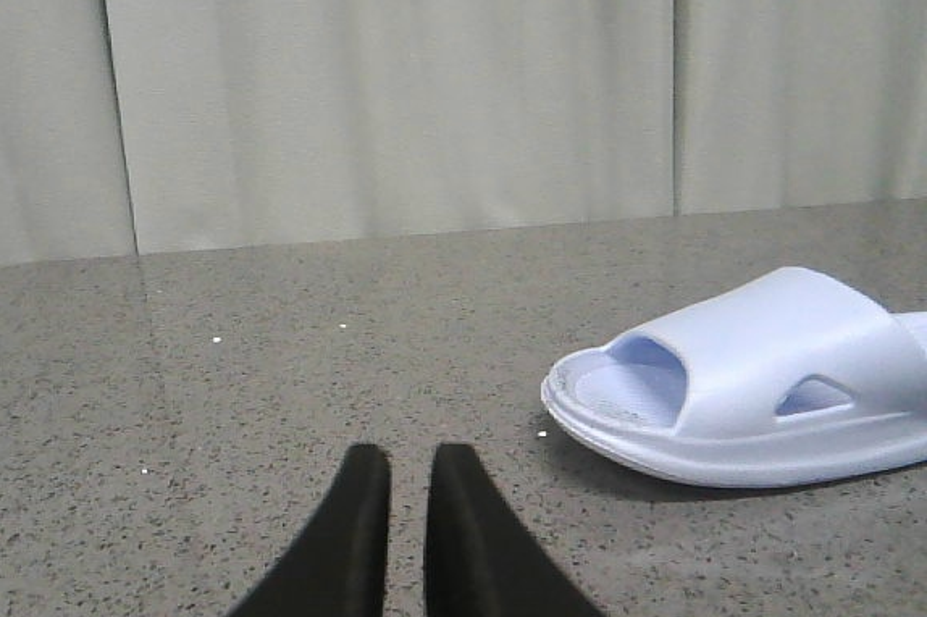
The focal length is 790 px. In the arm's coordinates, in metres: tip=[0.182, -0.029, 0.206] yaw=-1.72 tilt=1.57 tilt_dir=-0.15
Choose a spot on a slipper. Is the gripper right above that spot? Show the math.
Slipper: at (782, 380)
Going straight down, the gripper lands: below the image
Error right in the image ≈ 0.133 m
Error up in the image ≈ 0.160 m
Image right, in the arm's axes = (cos(yaw), sin(yaw)) = (cos(-1.72), sin(-1.72)) = (-0.149, -0.989)
Image up, in the arm's axes = (-sin(yaw), cos(yaw)) = (0.989, -0.149)
Move = error right × image right + error up × image up = 0.133 × (-0.149, -0.989) + 0.160 × (0.989, -0.149) = (0.138, -0.155) m
Target = tip + move = (0.182, -0.029) + (0.138, -0.155) = (0.320, -0.184) m
Length of the move = √(0.138² + (-0.155)²) = 0.208 m
Lined up (within 0.02 m)? 0.208 ≥ 0.02, so no
